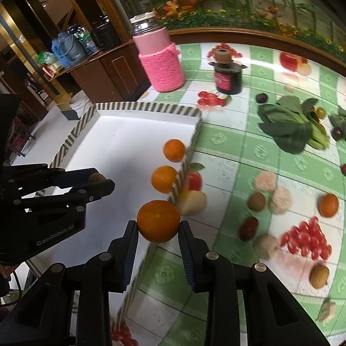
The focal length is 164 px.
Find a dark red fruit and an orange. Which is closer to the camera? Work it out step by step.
Dark red fruit: pixel (249, 228), depth ≈ 15.1 cm
Orange: pixel (158, 221), depth ≈ 10.8 cm
Compare the depths: 10.8 < 15.1
Answer: orange
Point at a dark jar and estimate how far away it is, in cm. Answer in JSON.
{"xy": [228, 72], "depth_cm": 22.5}
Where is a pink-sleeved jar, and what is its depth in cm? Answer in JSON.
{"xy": [161, 64], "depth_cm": 25.6}
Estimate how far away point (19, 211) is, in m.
0.09
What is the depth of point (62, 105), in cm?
170.2
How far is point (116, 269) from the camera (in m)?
0.07
